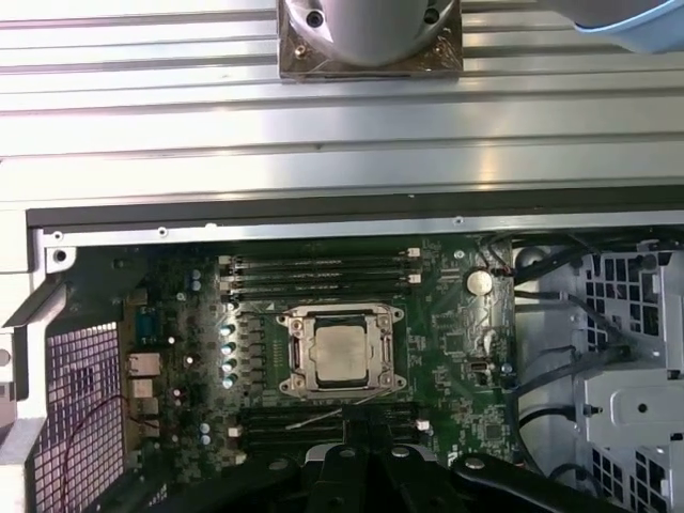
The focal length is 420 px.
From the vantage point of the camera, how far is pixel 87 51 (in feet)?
1.237

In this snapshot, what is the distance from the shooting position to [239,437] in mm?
335

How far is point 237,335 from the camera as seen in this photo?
34.8 cm

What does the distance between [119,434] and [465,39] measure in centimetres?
43.1

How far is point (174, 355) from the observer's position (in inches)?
13.68

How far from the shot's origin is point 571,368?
0.917 feet

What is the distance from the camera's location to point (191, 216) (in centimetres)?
19.8

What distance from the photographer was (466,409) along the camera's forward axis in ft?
1.143

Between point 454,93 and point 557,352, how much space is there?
24.4 cm

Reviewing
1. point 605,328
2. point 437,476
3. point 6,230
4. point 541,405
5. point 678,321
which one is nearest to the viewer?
point 437,476

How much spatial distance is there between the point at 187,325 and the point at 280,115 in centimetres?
19.9

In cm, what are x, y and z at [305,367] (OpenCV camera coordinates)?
(-3.0, 8.5, 34.2)

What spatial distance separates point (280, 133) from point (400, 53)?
12.2 cm

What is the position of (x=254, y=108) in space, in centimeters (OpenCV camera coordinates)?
(-7.8, -13.7, 37.7)

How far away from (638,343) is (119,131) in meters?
0.450

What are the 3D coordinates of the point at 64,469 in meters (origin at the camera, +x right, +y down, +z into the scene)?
(-0.160, 0.120, 0.241)

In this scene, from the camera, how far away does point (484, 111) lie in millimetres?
375

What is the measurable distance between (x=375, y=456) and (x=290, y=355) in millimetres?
230

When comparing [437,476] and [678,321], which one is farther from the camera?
[678,321]

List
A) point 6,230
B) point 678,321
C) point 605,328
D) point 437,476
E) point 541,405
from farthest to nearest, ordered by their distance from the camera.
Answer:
point 541,405
point 605,328
point 678,321
point 6,230
point 437,476

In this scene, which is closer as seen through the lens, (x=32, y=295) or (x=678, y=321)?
(x=32, y=295)

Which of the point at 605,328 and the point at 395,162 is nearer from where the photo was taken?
the point at 605,328

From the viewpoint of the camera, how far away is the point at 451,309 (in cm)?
34.9
